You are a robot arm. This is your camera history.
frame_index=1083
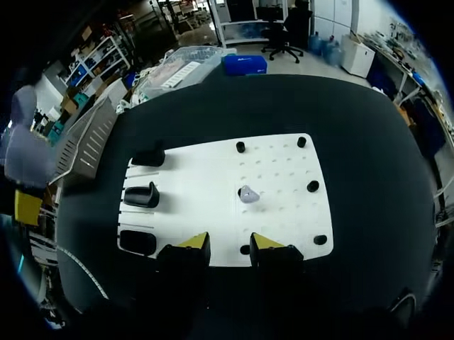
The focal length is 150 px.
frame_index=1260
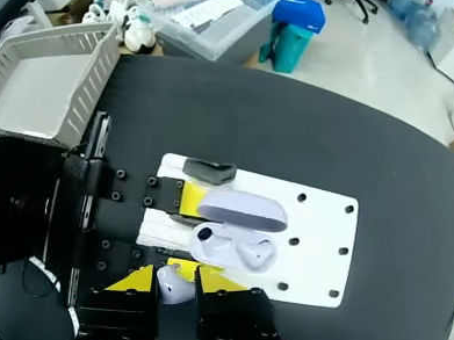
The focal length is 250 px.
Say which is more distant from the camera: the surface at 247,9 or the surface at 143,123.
The surface at 247,9

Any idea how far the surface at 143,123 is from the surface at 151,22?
~38.9 cm

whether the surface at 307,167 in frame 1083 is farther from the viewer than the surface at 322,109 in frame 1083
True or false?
False

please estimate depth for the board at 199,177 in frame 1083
~18.7 cm

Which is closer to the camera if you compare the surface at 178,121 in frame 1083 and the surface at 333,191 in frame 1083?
The surface at 333,191 in frame 1083

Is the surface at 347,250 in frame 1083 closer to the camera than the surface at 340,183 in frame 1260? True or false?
True

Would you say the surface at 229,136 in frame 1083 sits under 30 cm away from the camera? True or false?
True

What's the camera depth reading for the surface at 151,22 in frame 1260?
~55.7 cm

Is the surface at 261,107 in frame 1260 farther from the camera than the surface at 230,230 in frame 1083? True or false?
True

